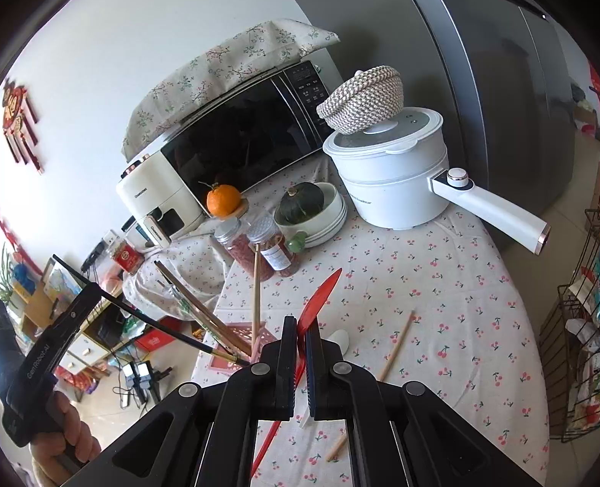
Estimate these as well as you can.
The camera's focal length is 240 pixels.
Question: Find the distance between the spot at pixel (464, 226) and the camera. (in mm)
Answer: 351 mm

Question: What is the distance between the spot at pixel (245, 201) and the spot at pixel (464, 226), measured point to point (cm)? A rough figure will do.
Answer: 47 cm

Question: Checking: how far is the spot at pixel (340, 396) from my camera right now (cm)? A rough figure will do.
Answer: 7 cm

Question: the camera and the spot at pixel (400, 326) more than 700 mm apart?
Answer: nope

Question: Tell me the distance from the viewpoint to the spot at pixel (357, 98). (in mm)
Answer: 311 mm

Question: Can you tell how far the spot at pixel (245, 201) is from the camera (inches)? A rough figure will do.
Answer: 21 in

